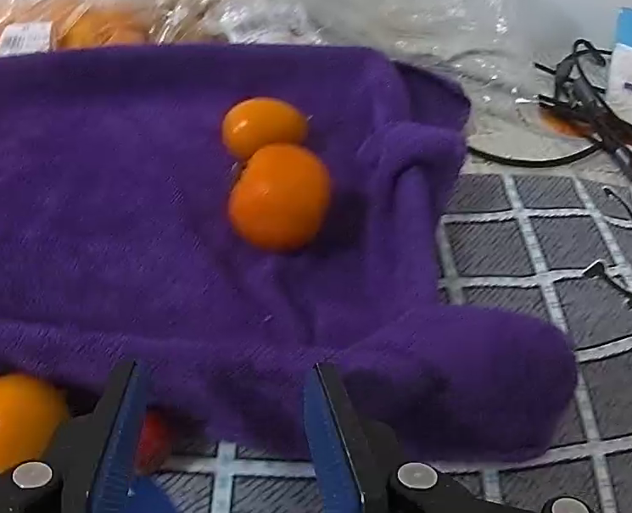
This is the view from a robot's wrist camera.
Question: Please report the distance between the lens and the spot at pixel (58, 265).
a) 32.1cm
b) 7.6cm
c) 12.3cm
d) 19.9cm
Answer: d

Question: the camera and the spot at pixel (111, 246) less than 50cm apart?
a) Yes
b) No
Answer: a

Question: Is the spot at pixel (572, 478) farther from the camera than the spot at pixel (599, 191), or is it the other way around?
a) the spot at pixel (572, 478)
b) the spot at pixel (599, 191)
Answer: b

Question: Find the distance between the spot at pixel (274, 141) and the camera.
a) 42.7cm
b) 24.1cm
c) 13.6cm
d) 7.7cm
Answer: b

